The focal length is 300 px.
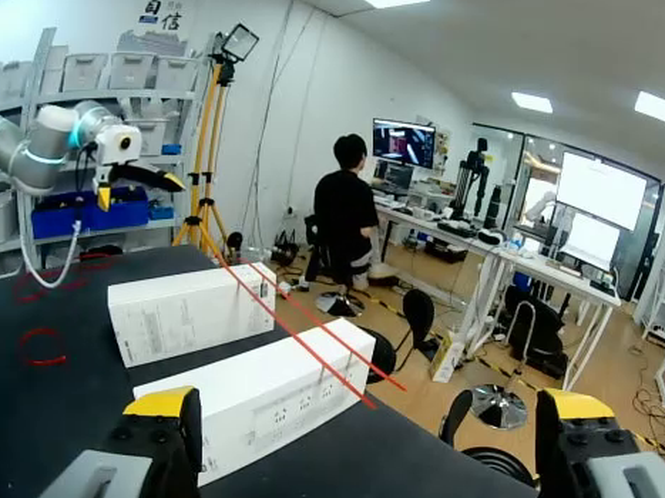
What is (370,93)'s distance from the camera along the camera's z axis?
332.6 centimetres

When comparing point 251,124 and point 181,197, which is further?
point 251,124

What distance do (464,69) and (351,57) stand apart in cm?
162.1

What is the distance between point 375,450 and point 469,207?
472.9 centimetres

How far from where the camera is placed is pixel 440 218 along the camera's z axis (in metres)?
1.940

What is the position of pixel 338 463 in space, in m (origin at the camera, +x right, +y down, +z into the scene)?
(-0.001, 0.245, 0.282)

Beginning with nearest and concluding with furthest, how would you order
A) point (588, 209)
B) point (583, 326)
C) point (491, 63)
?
point (588, 209)
point (583, 326)
point (491, 63)

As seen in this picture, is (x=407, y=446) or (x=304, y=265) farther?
(x=304, y=265)

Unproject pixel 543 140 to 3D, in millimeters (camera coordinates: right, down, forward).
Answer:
(3881, -2146, 4367)

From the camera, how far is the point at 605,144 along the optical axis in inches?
132.85

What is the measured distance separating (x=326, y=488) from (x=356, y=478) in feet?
0.122

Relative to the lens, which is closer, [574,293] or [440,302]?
[574,293]

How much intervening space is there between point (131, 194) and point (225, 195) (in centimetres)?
95.1

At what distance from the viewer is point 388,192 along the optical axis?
2518 millimetres

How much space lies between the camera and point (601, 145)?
11.658 feet

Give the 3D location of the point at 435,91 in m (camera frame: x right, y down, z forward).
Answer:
(1.575, -2.578, 4.178)

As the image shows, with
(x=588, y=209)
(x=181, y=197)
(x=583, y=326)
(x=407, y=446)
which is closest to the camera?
(x=407, y=446)

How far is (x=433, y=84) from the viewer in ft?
13.397

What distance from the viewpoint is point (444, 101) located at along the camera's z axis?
446.1 centimetres

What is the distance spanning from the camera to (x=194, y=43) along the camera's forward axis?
1.825 meters

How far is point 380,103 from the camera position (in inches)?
137.97

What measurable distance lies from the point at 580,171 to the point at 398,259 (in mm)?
2406

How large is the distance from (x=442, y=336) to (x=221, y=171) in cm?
224.3
